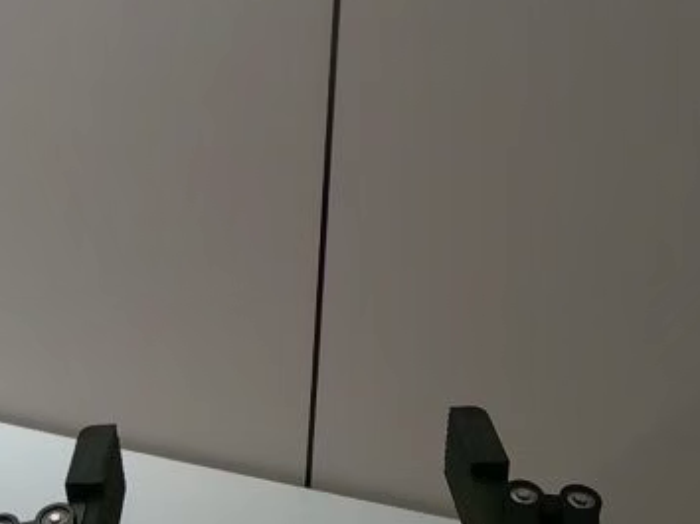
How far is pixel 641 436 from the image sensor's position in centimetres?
52.2

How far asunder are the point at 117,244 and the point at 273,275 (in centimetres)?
12.2

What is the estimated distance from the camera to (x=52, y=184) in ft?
1.826

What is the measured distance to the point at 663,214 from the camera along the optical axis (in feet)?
1.556

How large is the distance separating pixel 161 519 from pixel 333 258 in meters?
0.218

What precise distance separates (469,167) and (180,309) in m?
0.232

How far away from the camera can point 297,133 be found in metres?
0.506

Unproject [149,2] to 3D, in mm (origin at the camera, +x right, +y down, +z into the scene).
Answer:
(-132, -171, 498)

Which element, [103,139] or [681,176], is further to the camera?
[103,139]

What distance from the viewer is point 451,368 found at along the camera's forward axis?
53.6cm

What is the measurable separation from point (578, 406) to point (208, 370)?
258mm

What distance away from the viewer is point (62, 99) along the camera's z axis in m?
0.533

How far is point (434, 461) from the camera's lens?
562 millimetres

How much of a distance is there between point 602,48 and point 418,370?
0.234m

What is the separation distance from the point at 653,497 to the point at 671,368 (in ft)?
0.307

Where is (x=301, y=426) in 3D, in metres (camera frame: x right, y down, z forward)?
(-0.037, 0.121, 0.576)

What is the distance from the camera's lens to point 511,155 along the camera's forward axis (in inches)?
18.96

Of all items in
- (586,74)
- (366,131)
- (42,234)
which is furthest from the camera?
(42,234)

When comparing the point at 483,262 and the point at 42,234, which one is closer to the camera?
the point at 483,262

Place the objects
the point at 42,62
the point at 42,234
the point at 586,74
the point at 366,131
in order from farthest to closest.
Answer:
the point at 42,234, the point at 42,62, the point at 366,131, the point at 586,74

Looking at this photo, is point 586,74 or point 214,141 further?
point 214,141

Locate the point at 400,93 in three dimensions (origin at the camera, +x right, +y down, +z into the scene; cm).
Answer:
(3.0, -10.4, 48.4)

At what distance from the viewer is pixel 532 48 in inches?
18.11
